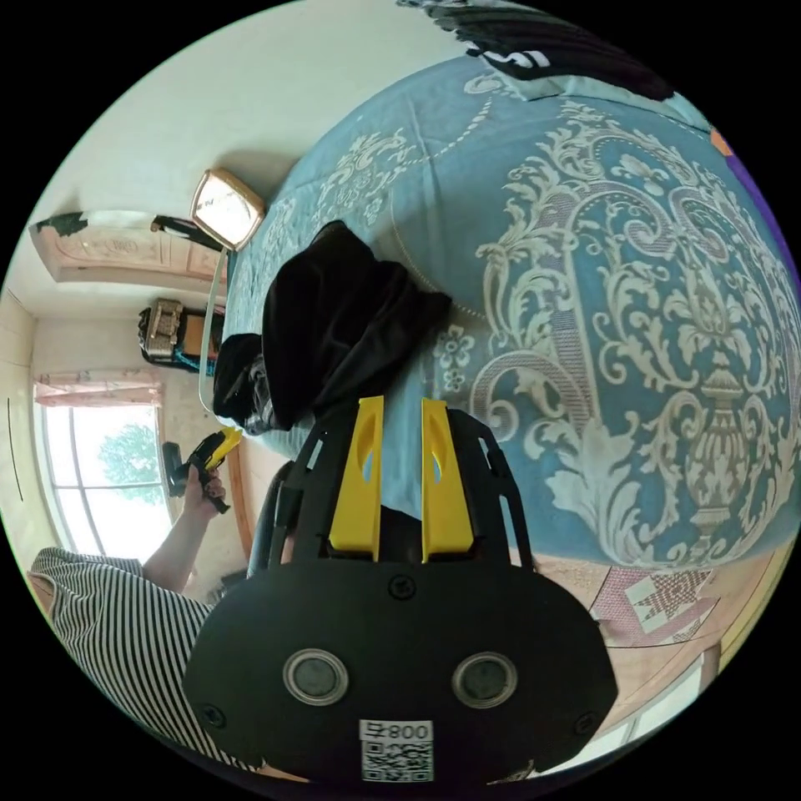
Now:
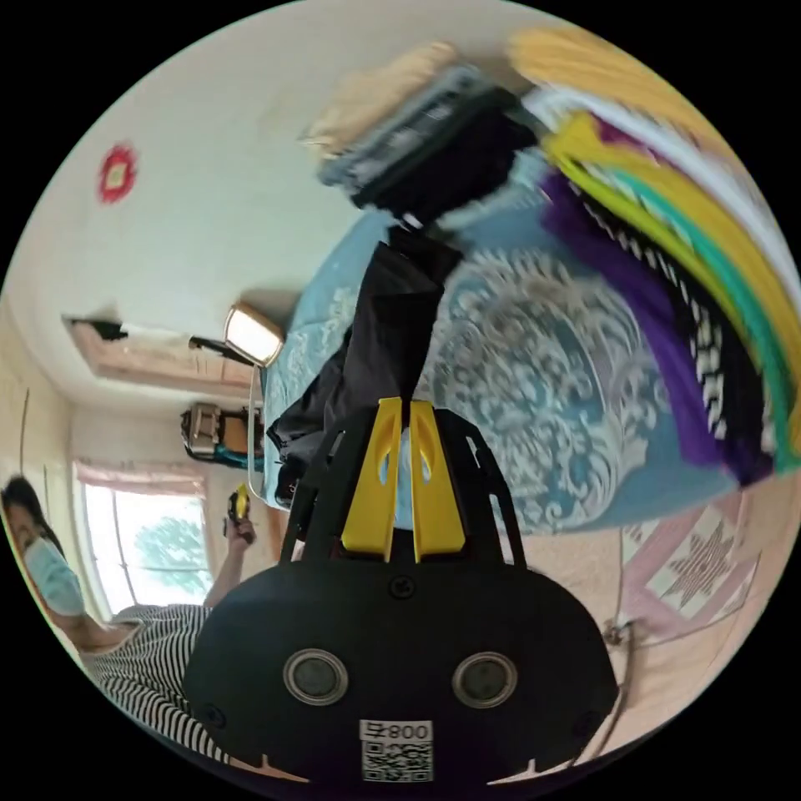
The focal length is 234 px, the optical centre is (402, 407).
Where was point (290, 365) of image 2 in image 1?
[266, 242]
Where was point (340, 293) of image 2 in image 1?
[360, 141]
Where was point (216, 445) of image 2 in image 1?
[174, 347]
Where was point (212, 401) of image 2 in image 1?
[174, 297]
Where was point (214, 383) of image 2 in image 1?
[178, 275]
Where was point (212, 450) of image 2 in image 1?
[169, 352]
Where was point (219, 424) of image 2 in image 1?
[179, 322]
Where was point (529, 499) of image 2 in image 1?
[697, 531]
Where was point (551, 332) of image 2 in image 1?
out of view
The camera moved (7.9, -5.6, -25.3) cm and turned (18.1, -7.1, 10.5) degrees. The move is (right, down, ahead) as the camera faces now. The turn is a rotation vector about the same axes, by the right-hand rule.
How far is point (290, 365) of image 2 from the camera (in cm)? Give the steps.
In image 1: (266, 242)
Lens distortion: too large to triangulate
Estimated depth ≈ 108.0 cm
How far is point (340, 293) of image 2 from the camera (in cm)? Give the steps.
In image 1: (360, 141)
Lens distortion: too large to triangulate
Estimated depth ≈ 76.1 cm
